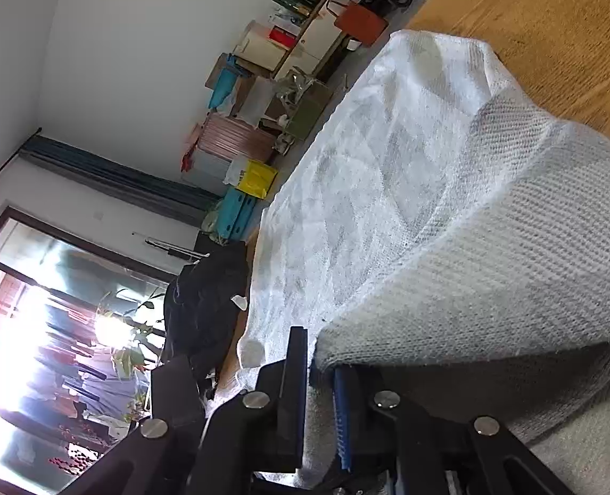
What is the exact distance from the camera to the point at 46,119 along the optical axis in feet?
9.435

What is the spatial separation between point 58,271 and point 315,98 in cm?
325.1

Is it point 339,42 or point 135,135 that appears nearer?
point 339,42

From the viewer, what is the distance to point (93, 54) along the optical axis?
2329mm

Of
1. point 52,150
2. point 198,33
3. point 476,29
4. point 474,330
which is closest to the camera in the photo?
point 474,330

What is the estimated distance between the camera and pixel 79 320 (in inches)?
115.24

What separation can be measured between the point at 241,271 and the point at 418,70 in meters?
0.501

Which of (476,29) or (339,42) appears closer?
(476,29)

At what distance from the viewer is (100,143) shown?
10.373 feet

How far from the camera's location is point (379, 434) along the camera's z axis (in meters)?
0.072

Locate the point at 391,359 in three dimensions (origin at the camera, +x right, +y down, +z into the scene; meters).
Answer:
(0.029, 0.038, 0.102)

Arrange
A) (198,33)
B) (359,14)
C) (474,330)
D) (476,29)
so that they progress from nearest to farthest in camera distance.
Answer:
(474,330) < (476,29) < (359,14) < (198,33)

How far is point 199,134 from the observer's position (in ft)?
9.736

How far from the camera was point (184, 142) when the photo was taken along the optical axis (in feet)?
10.406

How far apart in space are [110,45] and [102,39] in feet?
0.416

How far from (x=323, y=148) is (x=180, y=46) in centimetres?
268.6

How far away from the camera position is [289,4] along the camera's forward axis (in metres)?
1.939

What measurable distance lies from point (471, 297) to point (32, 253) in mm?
4241

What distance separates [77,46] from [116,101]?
2.645 feet

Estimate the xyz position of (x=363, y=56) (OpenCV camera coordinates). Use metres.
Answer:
(0.373, -1.226, 1.818)

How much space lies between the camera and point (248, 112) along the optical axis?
238.6 cm

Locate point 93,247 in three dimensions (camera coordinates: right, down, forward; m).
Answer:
(-2.373, -0.005, 3.130)

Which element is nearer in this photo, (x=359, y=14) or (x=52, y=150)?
(x=359, y=14)
